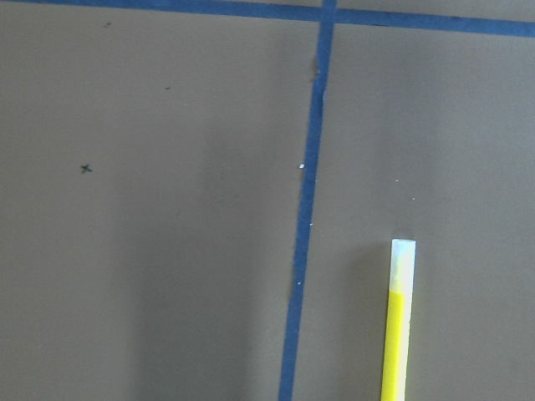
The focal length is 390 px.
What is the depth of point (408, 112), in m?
0.28
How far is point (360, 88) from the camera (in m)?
0.28
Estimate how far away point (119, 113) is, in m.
0.29
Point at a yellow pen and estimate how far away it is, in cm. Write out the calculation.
Position in the image: (404, 248)
Opposite edges: (387, 319), (409, 321)
Apparent size = √((409 − 387)² + (321 − 319)²) = 22 px
Real size ≈ 1.6 cm
Depth = focal length × real size / apparent size = 390 × 1.6 / 22 = 28.4 cm
